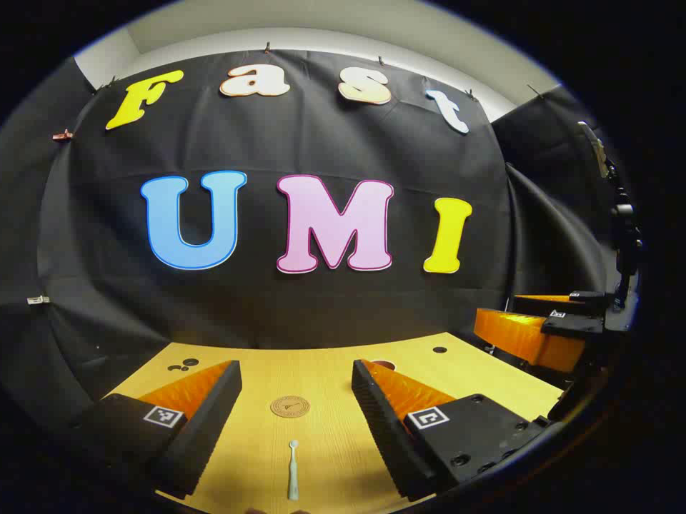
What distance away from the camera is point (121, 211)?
1.439 ft

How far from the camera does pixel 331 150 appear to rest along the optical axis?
632 millimetres

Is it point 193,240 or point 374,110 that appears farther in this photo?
point 374,110

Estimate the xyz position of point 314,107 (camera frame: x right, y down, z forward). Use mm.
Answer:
(-65, -562, 602)

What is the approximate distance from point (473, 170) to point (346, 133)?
0.543 m

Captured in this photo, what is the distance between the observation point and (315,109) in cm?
60.5

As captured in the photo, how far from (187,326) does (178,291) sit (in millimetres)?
147

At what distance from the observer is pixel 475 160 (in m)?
0.769

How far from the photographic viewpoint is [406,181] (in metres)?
0.704

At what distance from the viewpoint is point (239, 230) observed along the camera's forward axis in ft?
1.914

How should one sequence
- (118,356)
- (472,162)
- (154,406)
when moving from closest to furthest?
1. (154,406)
2. (118,356)
3. (472,162)

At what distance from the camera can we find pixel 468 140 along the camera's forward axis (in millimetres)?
752

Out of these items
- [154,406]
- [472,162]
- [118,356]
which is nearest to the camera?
[154,406]

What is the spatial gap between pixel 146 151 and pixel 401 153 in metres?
0.837

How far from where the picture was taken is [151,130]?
1.440 feet

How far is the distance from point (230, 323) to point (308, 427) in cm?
44.8

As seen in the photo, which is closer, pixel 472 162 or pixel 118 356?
pixel 118 356

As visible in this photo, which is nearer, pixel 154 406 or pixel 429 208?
pixel 154 406

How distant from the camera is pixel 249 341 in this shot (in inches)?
26.04

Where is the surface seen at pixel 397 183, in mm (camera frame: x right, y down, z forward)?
(186, -269, 698)

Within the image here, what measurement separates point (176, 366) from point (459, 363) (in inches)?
34.92

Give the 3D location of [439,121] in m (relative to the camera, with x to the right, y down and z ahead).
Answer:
(0.423, -0.608, 0.707)

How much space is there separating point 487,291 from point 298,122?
3.446 feet
